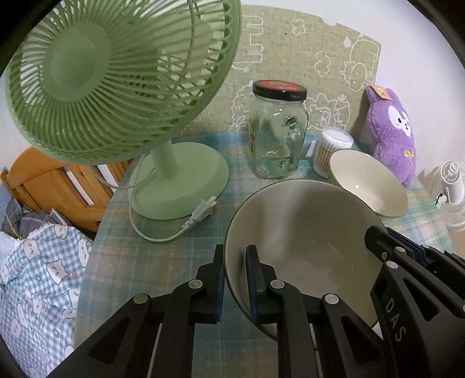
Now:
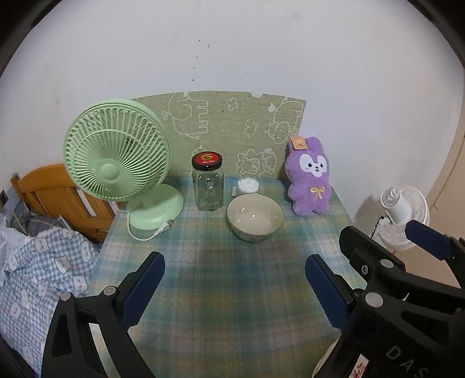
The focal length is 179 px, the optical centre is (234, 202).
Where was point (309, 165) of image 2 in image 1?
[399, 120]
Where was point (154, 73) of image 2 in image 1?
out of view
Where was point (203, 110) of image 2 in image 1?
[257, 30]
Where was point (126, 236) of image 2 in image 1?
[128, 236]
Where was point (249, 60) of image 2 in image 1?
out of view
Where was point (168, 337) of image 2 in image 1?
out of view
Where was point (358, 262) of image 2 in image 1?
on the gripper
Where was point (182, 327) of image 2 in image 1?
out of view
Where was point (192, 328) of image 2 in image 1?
out of view
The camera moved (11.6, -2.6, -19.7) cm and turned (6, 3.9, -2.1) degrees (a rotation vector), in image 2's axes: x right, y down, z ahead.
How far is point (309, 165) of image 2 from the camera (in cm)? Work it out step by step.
Match in image 1: (399, 120)
Lens distortion: too large to triangulate
Estimated depth ≈ 44.3 cm
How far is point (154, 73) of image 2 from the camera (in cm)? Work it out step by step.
Match in image 1: out of view, so can't triangulate
Estimated depth ≈ 33.3 cm
